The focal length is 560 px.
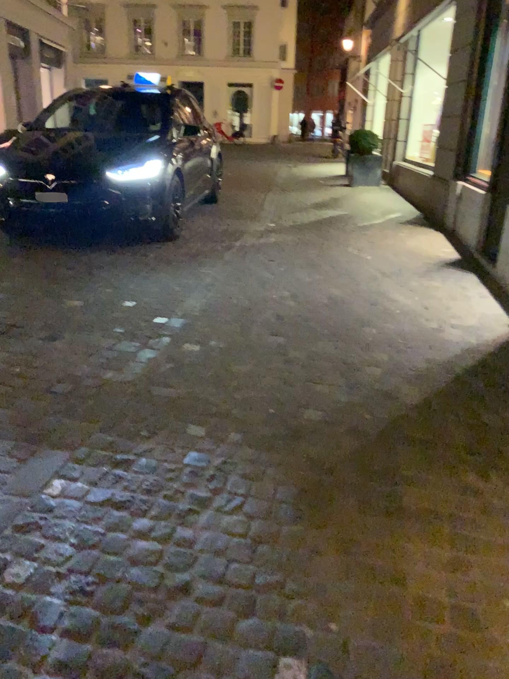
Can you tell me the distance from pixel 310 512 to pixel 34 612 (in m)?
0.97

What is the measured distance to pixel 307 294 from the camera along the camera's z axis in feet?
15.1

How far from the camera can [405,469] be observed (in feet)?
7.65

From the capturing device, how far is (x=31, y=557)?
1819 millimetres

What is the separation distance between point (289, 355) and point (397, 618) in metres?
1.93

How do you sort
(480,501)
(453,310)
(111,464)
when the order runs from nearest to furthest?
(480,501) → (111,464) → (453,310)

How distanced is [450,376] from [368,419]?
74cm

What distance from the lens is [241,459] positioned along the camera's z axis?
239 centimetres

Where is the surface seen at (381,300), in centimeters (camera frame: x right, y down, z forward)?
(103, -26, 449)

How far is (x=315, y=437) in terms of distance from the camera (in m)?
2.57

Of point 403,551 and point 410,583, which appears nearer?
point 410,583

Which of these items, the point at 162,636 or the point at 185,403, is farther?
the point at 185,403

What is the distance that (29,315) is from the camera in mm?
3869

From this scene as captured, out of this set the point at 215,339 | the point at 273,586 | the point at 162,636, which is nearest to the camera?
the point at 162,636

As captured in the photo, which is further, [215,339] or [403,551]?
[215,339]

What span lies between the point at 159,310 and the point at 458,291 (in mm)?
2507

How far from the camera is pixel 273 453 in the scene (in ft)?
7.99

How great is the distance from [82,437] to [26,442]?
0.76ft

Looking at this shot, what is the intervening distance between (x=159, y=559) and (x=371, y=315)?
273 centimetres

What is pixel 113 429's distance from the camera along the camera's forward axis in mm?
2559

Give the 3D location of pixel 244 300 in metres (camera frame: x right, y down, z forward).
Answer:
(-0.07, -0.25, 4.40)

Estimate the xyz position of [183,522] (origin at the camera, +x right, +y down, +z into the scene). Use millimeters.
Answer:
(-252, 680, 2006)

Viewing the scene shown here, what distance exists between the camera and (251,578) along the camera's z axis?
5.83 feet
